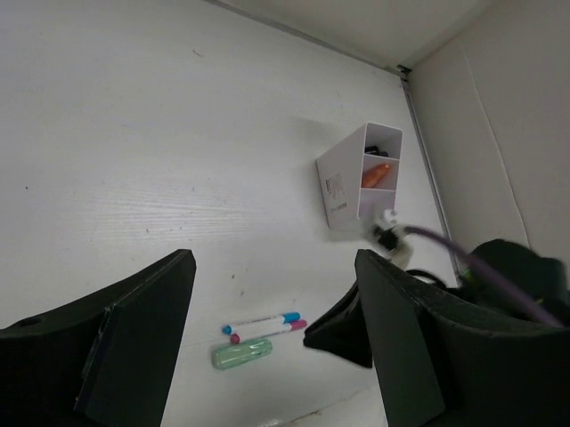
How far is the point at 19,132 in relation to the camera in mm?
393

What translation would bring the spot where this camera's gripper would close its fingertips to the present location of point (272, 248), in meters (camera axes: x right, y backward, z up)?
(-0.018, -0.393, -0.031)

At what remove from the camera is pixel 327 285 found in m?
0.58

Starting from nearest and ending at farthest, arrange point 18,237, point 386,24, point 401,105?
point 18,237
point 386,24
point 401,105

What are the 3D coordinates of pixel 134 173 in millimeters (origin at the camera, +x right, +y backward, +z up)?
(-201, -453, 58)

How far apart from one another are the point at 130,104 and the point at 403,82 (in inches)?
29.27

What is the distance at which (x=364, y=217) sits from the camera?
2.026 ft

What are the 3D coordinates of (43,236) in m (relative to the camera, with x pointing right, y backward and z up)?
(-0.267, -0.377, -0.019)

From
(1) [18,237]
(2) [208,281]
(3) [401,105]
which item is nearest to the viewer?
(1) [18,237]

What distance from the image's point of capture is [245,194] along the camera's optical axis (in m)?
0.54

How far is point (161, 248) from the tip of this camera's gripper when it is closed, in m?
0.34

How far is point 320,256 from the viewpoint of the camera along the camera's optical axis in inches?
23.33

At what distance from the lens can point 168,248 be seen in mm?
451

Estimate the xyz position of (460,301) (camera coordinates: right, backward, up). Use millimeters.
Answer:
(44, -88, -21)

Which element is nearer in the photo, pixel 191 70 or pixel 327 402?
pixel 327 402

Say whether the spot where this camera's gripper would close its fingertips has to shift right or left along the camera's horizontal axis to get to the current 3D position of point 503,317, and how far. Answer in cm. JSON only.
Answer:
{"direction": "right", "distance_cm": 5.3}

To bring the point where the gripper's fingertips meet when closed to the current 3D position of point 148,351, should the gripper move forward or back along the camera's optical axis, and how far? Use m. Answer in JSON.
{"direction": "back", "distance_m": 0.050}

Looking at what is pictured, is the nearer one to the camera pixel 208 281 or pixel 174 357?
pixel 174 357

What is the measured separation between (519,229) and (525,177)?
0.12 meters

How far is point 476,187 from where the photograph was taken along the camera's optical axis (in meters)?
0.83

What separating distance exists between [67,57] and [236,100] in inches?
9.60

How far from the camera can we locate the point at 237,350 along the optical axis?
1.504 ft

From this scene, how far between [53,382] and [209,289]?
1.364ft

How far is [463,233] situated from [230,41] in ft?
2.27

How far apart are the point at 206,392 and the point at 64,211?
0.898 feet

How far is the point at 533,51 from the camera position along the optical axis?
0.73 m

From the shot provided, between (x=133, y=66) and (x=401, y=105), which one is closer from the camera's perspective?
(x=133, y=66)
